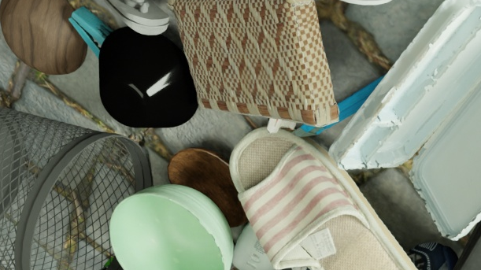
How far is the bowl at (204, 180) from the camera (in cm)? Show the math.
Endpoints: (168, 163), (247, 221)
True size ≈ 11.4 cm
Size in the image = √((247 − 168)² + (221 − 163)²) = 98 px
Focal length ≈ 720 px
Distance = focal length × true size / size in the image = 720 × 11.4 / 98 = 83.8 cm
